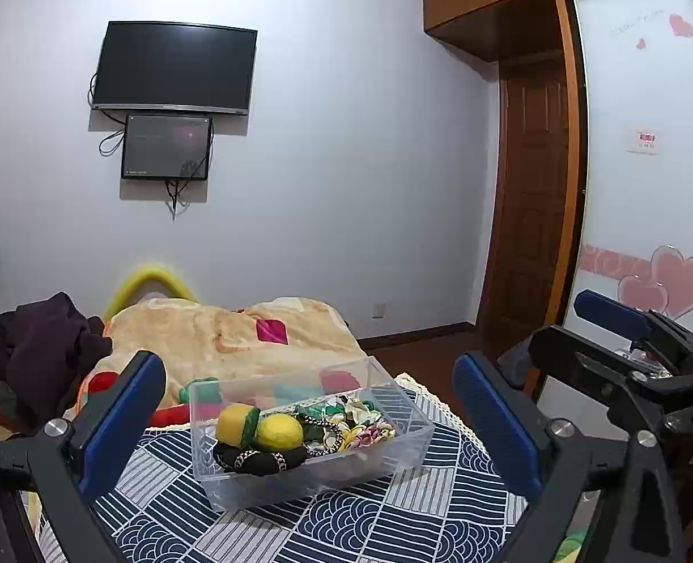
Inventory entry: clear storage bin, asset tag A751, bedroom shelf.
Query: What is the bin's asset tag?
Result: A751
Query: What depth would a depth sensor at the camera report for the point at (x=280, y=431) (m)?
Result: 0.318 m
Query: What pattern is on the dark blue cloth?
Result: It has a patchwork of white stripes, grid lines and wave-like arcs.
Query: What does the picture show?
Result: A bedroom seen between gripper jaws, with a clear plastic bin of small colorful items on a patterned cloth, blankets behind it and a screen on the wall.
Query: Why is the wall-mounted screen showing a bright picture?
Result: It isn't; the wall-mounted screen is dark.
